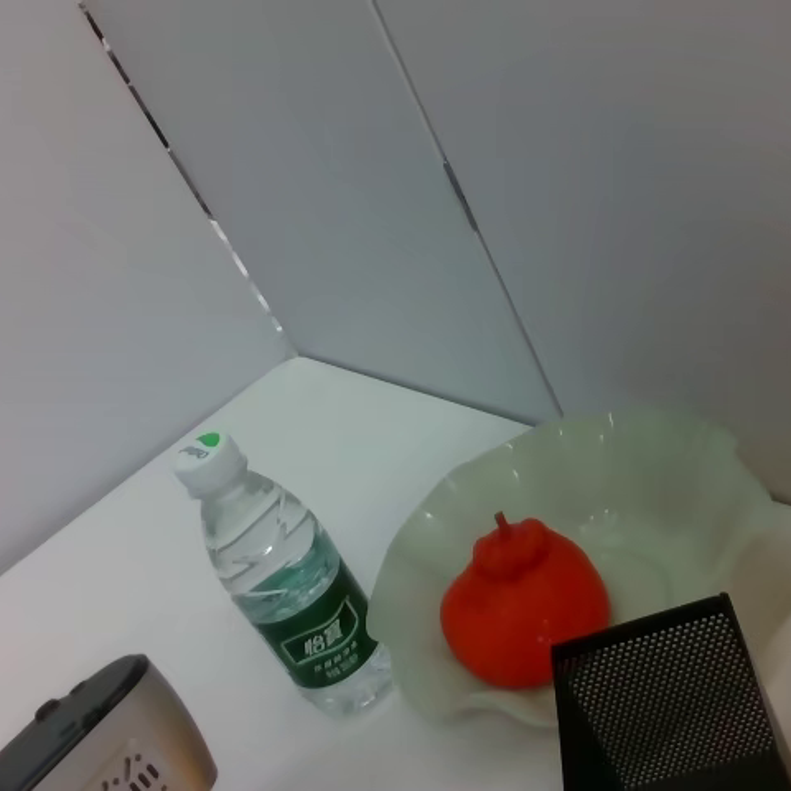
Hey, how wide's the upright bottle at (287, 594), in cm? 5.8 cm.
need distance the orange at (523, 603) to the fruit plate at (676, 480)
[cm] 11.9 cm.
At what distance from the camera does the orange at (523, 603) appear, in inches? 19.6 in.
